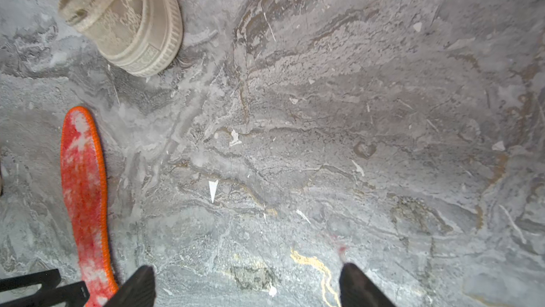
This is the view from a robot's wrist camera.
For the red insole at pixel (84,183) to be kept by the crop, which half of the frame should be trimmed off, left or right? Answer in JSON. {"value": "right"}
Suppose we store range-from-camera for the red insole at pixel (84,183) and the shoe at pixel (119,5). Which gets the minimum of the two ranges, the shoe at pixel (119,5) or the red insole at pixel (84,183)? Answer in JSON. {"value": "the shoe"}
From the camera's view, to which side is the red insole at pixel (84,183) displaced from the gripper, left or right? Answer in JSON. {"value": "left"}
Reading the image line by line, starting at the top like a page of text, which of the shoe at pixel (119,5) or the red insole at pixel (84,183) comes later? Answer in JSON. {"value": "the red insole"}
